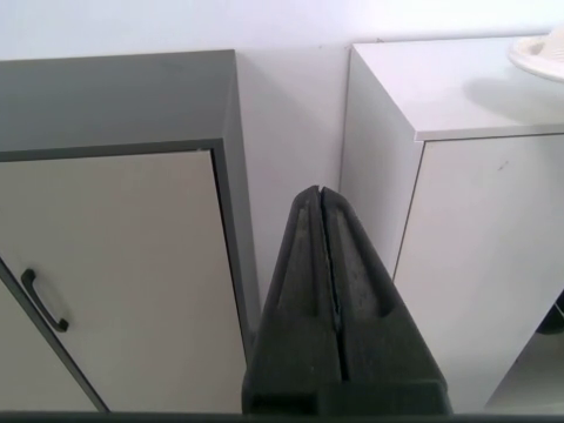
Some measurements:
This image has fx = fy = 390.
distance from camera to the cabinet door seen at (514, 246)? Answer in metres. Format: JSON
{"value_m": 0.429}
Which is farther away in this picture, point (550, 381) or point (183, 340)? Format: JSON
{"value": "point (550, 381)"}
Is point (233, 112) nearer than 0.71 metres to the camera or not? Format: JSON
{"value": true}
